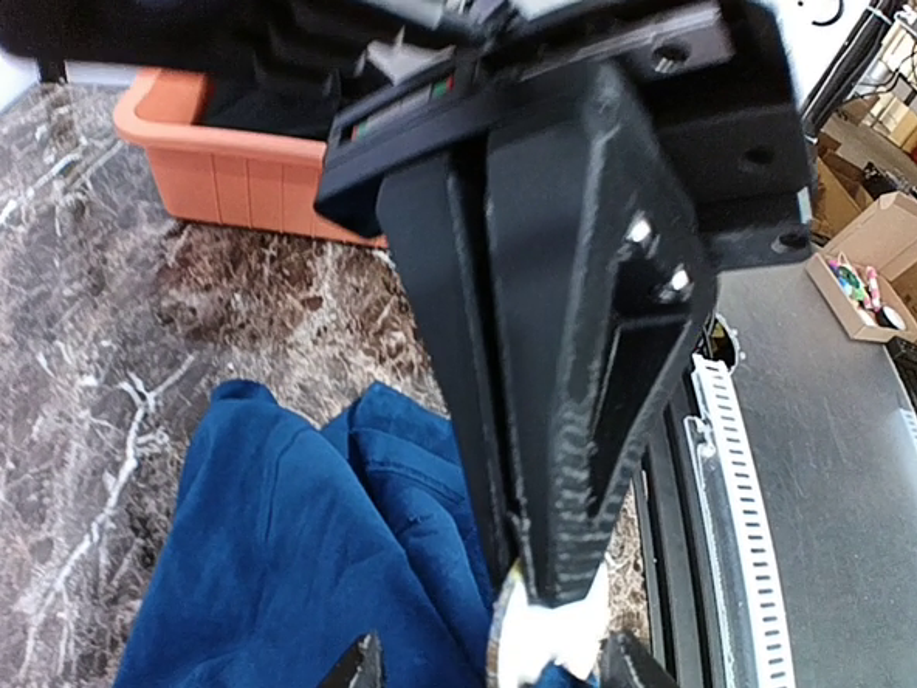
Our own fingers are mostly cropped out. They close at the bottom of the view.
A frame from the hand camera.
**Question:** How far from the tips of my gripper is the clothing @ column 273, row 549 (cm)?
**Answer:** around 14.0 cm

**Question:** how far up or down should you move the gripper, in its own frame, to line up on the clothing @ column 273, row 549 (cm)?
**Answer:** down 6.0 cm

